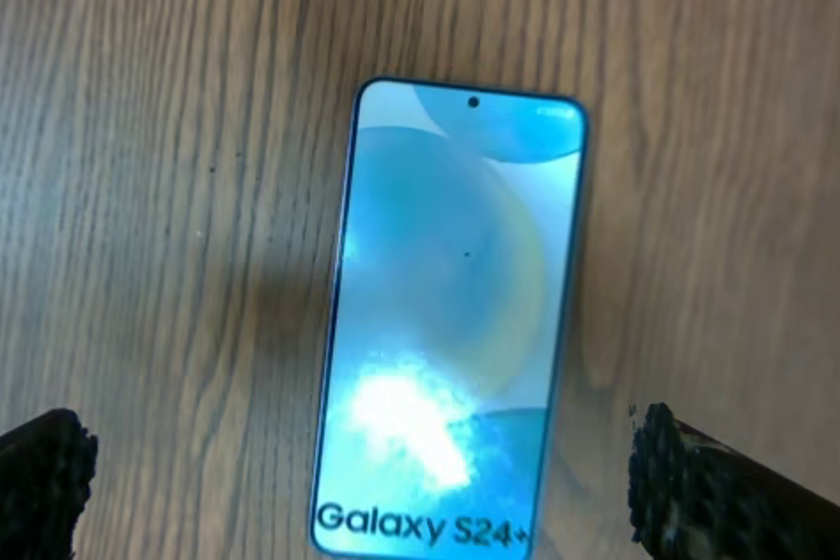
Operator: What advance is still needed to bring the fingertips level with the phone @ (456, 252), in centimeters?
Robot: roughly 9.4 cm
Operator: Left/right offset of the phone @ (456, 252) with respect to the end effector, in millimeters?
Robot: 29 mm to the right
